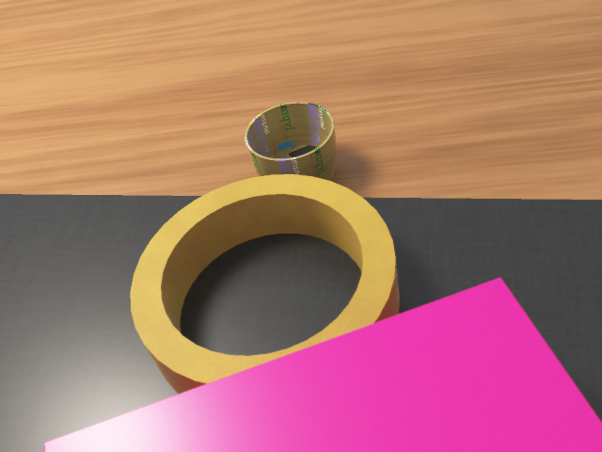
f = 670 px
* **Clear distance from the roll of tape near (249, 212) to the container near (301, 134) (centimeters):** 0.7
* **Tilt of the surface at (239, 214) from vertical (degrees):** 0
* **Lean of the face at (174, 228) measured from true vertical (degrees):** 90
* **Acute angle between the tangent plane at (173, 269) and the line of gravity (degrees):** 0
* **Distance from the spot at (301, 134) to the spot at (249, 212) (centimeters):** 6.1
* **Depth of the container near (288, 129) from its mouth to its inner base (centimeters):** 2.3
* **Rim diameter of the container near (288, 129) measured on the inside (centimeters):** 3.8
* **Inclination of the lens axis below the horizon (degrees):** 46
